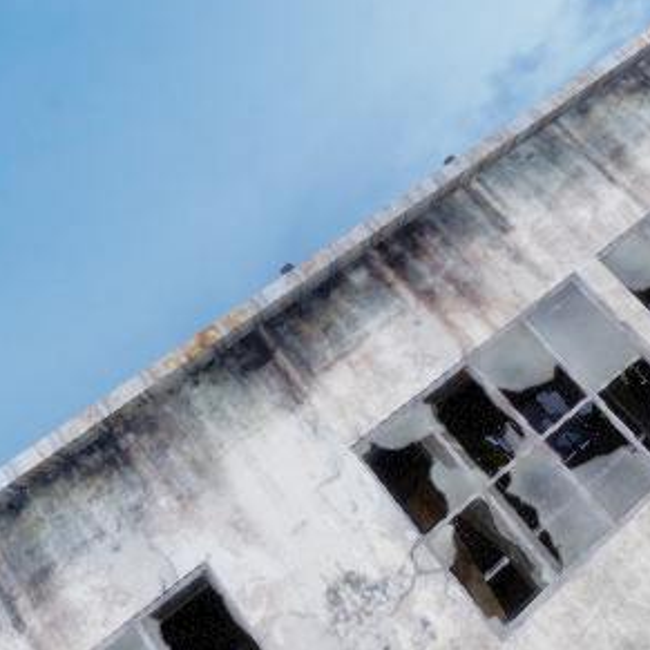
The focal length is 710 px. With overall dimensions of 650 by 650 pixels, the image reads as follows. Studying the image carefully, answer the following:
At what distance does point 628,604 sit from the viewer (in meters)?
7.69

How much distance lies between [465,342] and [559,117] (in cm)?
378

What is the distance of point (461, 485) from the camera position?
11160mm

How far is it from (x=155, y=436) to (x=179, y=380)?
2.31 feet

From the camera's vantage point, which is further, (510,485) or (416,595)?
(510,485)

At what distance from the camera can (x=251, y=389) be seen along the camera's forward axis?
8.68m

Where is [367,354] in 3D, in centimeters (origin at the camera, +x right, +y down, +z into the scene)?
(55, 34, 880)

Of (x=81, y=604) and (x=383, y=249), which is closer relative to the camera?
(x=81, y=604)

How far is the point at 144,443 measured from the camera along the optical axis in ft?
27.9

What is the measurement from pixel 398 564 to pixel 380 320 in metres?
2.88

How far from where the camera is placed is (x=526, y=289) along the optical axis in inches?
356

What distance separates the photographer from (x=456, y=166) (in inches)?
364

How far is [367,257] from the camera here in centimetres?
927

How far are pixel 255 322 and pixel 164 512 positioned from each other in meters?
2.39

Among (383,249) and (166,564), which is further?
(383,249)

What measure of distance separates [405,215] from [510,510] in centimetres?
494

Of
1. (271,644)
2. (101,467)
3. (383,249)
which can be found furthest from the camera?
(383,249)

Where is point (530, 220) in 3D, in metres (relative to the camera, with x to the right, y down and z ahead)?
(2.79, -1.43, 9.42)

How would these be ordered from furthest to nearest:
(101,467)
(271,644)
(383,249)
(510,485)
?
(510,485) → (383,249) → (101,467) → (271,644)

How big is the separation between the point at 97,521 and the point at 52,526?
481mm

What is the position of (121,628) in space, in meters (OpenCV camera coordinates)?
(-2.14, 3.23, 7.95)

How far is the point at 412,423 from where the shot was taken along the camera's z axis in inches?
434

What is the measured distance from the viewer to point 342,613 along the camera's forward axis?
25.5 ft
